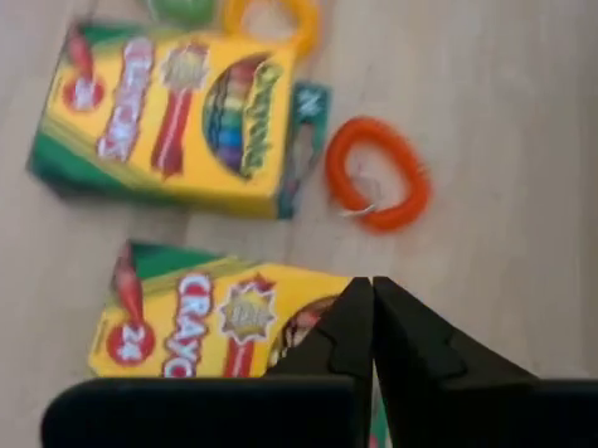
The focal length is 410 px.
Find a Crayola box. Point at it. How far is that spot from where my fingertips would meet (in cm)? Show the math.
Where the fingertips would meet: at (367, 290), depth ~ 10.9 cm
Crayola box: at (180, 108), depth ~ 17.5 cm
Ahead = object depth - fingertip depth = 17.5 - 10.9 = 6.6 cm
Right of the fingertips ~ -7.4 cm
Down from the fingertips ~ -6.7 cm
Total distance = sqrt(ahead**2 + right**2 + down**2) = sqrt(6.6**2 + (-7.4)**2 + (-6.7)**2) = 12.0 cm
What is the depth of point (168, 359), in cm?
15.0
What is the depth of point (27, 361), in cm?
17.1
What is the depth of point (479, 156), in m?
0.206
